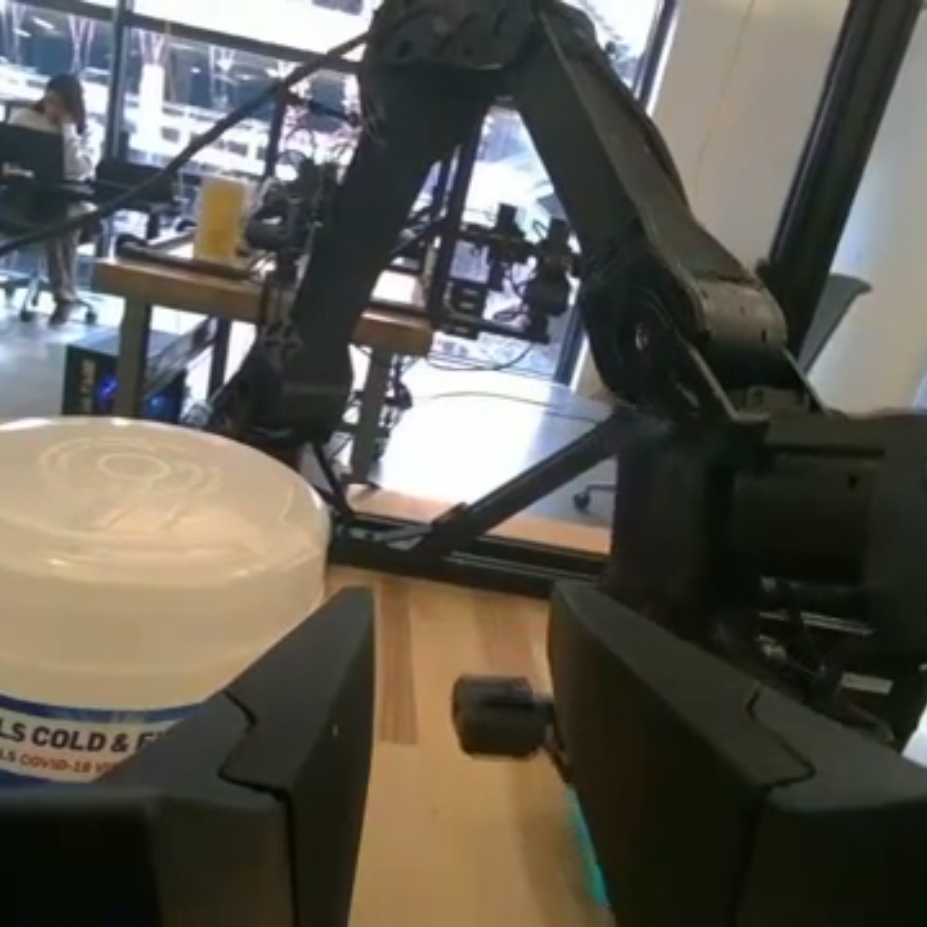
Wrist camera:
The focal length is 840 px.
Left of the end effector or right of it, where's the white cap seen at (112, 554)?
Left
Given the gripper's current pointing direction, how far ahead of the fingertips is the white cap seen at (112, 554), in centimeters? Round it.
6 cm
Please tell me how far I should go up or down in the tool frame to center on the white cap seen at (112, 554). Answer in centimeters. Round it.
2 cm down
